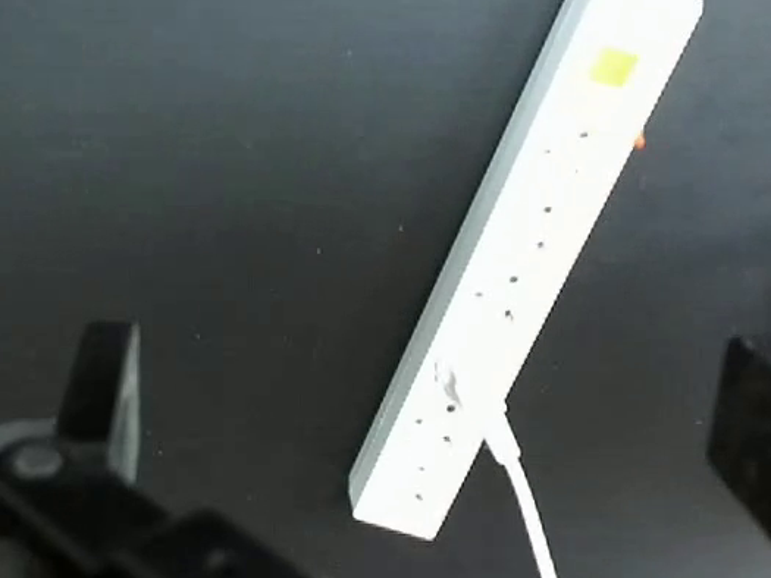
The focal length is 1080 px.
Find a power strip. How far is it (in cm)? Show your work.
Position in the image: (630, 16)
Endpoints: (463, 223), (568, 274)
Size in the image = sqrt((568 - 463)**2 + (274 - 223)**2) = 117 px
Physical size ~ 5.9 cm
Distance from the camera = focal length * physical size / size in the image = 1080 * 5.9 / 117 = 54.5 cm
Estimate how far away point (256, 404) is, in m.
0.630
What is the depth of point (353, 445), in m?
0.640
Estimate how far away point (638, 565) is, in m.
0.673
